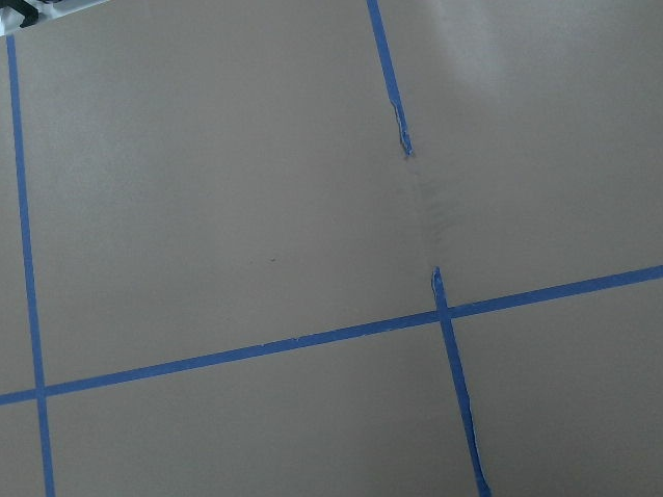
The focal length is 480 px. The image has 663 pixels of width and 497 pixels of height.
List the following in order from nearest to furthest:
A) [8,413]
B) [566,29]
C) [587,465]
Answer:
[587,465] < [566,29] < [8,413]

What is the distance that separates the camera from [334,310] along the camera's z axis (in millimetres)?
440

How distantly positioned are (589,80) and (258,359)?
0.389 meters

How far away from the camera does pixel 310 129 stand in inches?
18.44

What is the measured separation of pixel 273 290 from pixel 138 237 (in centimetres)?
15.2

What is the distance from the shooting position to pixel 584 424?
391 millimetres

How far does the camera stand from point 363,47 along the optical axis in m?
0.470

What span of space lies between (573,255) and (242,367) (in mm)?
308

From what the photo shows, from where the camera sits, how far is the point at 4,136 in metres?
0.531

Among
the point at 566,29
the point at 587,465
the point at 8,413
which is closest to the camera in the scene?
the point at 587,465

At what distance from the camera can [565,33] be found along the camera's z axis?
43.7cm

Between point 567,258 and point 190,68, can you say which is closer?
point 567,258

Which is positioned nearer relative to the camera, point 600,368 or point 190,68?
point 600,368

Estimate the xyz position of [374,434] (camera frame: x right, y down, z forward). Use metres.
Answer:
(0.037, 0.161, 0.419)

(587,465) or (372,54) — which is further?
(372,54)

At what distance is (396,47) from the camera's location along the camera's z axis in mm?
464

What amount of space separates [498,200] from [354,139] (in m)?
0.142

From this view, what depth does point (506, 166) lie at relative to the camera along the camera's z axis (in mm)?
430

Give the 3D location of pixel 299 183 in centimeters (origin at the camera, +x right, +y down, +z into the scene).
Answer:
(-3.0, -6.2, 46.3)

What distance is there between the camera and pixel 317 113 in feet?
1.539

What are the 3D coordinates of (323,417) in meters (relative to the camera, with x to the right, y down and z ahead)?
(-0.007, 0.150, 0.429)

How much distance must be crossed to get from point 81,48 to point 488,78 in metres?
0.431

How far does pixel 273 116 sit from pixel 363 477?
34.3 centimetres
